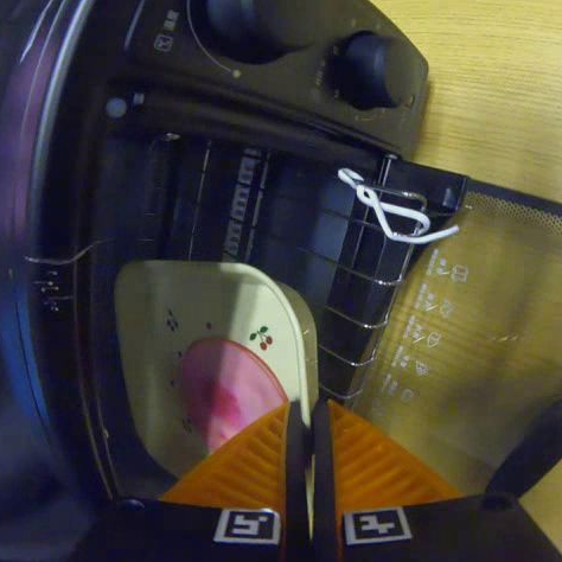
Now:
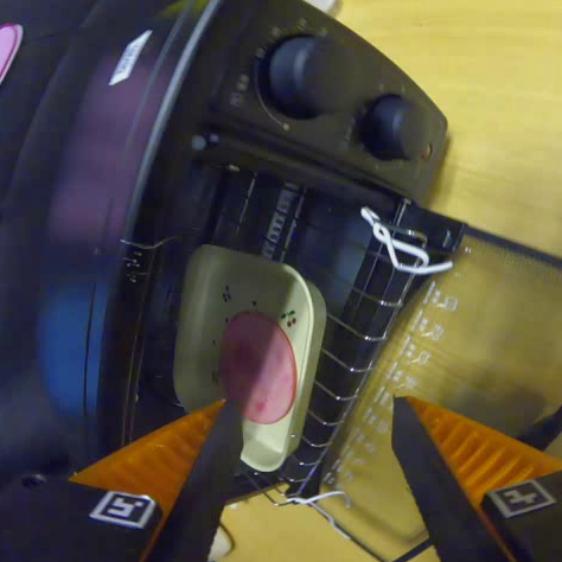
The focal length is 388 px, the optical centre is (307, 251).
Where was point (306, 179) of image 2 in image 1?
[268, 140]
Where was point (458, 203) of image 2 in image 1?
[453, 155]
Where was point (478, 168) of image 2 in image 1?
[470, 115]
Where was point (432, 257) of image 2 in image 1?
[433, 221]
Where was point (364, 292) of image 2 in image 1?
[352, 269]
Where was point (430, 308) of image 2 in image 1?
[436, 281]
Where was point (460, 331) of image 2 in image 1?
[473, 303]
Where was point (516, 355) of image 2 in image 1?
[536, 324]
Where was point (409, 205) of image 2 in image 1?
[396, 161]
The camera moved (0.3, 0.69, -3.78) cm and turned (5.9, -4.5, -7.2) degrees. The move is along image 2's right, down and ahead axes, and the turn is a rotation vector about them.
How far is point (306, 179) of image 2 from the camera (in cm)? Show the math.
Same point in image 1: (268, 140)
Lens distortion: too large to triangulate
Depth by eye ≈ 15.9 cm
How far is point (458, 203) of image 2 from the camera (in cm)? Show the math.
Same point in image 1: (453, 155)
Lens distortion: too large to triangulate
Depth by eye ≈ 23.0 cm
